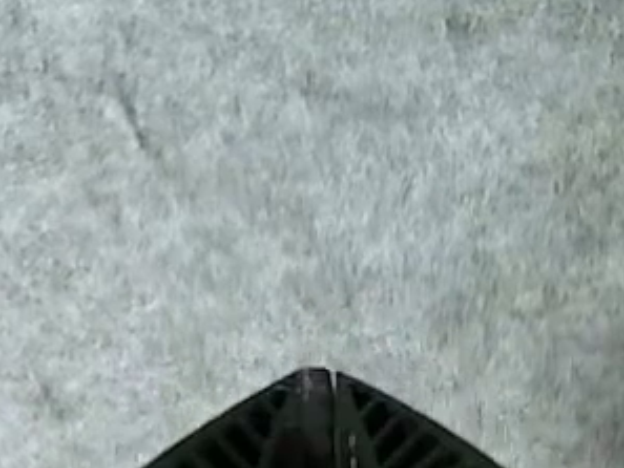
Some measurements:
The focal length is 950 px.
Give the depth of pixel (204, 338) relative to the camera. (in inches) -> 9.2
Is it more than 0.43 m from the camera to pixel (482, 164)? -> no
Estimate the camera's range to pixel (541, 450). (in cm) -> 23.5
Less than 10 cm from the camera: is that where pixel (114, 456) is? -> no
